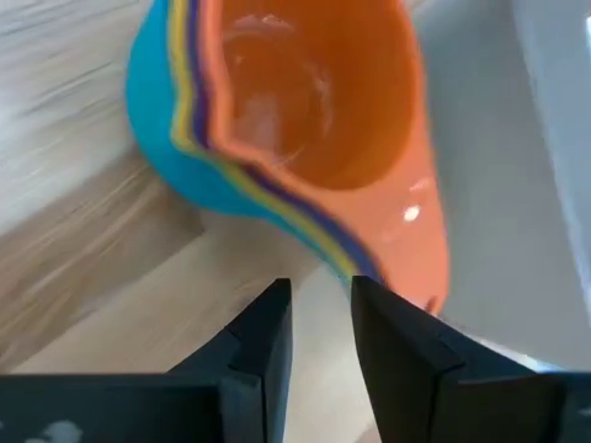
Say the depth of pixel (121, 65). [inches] Roughly 5.0 in from the viewpoint.
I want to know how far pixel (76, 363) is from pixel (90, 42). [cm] Around 10.0 cm, point to point.
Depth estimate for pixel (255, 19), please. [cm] Pixel (255, 19) sits about 12.6 cm away.
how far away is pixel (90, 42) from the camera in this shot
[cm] Approximately 12.1 cm.
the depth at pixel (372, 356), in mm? Pixel (372, 356) sits about 88 mm away.
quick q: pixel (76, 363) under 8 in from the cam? yes
